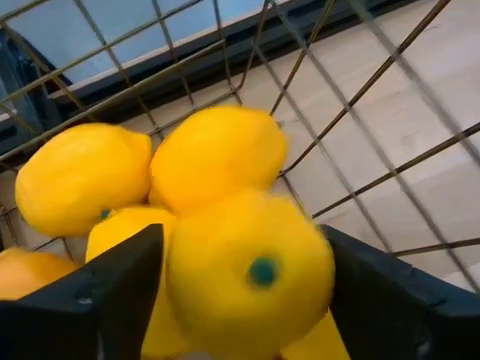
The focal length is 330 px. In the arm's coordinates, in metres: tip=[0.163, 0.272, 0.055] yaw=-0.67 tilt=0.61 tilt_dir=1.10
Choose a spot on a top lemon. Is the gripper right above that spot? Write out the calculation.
Top lemon: pixel (187, 280)
Where the gripper would land: (240, 239)
Error right in the image ≈ -0.012 m
Error up in the image ≈ -0.012 m
Image right, in the arm's axes = (cos(yaw), sin(yaw)) = (cos(-0.67), sin(-0.67)) = (0.784, -0.621)
Image up, in the arm's axes = (-sin(yaw), cos(yaw)) = (0.621, 0.784)
Move = error right * image right + error up * image up = -0.012 * (0.784, -0.621) + (-0.012) * (0.621, 0.784) = (-0.017, -0.002) m
Goal = tip + move = (0.163, 0.272) + (-0.017, -0.002) = (0.146, 0.270) m
Length of the move = sqrt((-0.017)^2 + (-0.002)^2) = 0.017 m
Lined up (within 0.02 m)? 0.017 < 0.02, so yes
